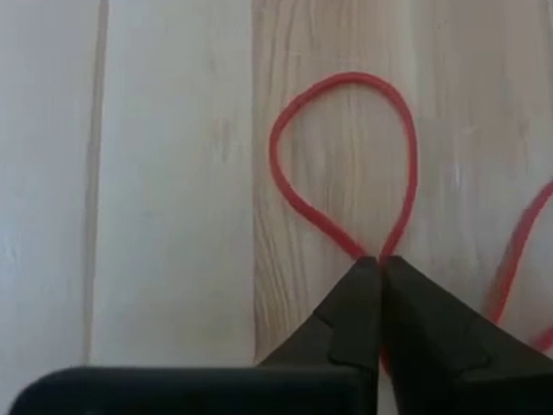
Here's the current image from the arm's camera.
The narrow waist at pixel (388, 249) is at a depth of 0.107m.
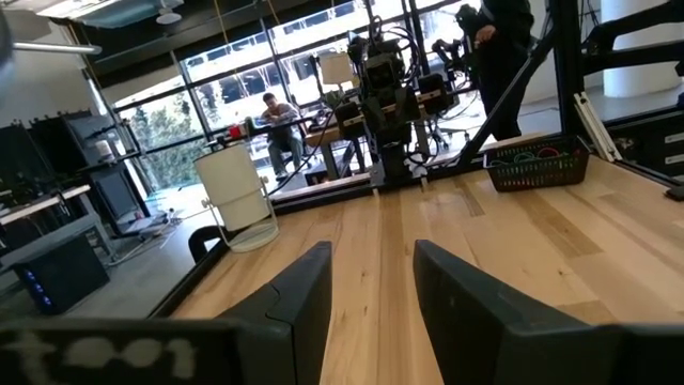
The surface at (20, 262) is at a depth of 2.592m.
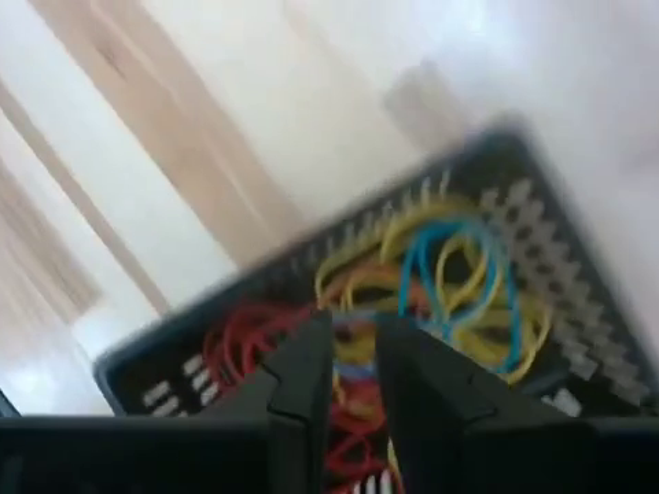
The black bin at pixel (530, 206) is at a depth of 0.134m.
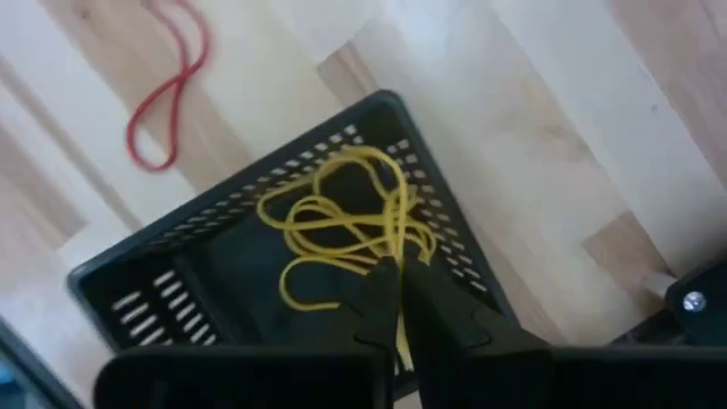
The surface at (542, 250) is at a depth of 0.197m.
